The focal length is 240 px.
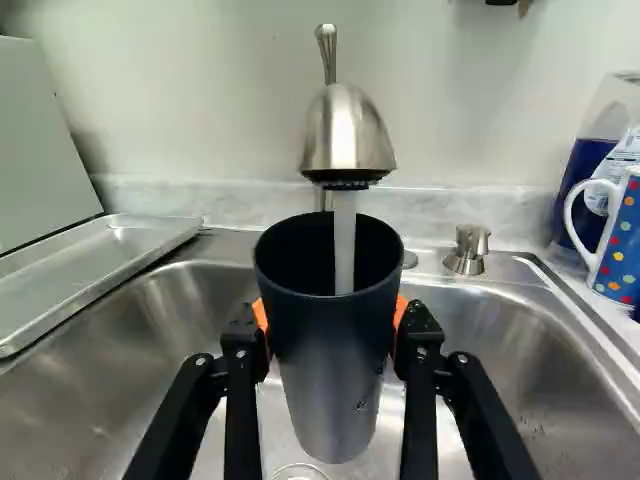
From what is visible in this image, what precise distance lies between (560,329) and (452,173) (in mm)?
257

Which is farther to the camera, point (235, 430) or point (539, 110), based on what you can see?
point (539, 110)

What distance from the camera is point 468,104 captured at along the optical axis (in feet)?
1.131

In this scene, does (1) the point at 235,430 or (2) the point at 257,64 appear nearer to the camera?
(1) the point at 235,430

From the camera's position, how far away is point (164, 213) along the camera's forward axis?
497 mm

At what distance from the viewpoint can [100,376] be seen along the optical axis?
0.963 feet

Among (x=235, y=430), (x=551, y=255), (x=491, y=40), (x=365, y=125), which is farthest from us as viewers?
(x=551, y=255)

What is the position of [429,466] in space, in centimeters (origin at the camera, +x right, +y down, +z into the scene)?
(3.3, 7.3, 7.8)

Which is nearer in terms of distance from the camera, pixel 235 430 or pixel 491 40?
pixel 235 430

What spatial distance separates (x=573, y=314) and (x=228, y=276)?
1.459 ft

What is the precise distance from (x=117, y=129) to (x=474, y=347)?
2.381ft

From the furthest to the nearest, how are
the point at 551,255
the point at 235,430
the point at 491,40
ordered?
the point at 551,255 > the point at 491,40 > the point at 235,430

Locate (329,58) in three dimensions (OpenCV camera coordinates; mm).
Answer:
(1, -208, 260)

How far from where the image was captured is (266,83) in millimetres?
380

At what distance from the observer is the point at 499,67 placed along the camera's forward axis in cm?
31.8

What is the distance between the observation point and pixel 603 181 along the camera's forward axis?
25.2 centimetres

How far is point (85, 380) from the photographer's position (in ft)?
0.913

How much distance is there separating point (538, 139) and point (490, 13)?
0.181 metres

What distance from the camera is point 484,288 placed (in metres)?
0.304

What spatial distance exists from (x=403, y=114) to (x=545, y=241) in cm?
30.3

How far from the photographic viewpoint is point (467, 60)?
322mm

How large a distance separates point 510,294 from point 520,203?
0.165 m

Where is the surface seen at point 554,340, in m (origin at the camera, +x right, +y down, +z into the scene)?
(0.242, 0.099, 0.252)
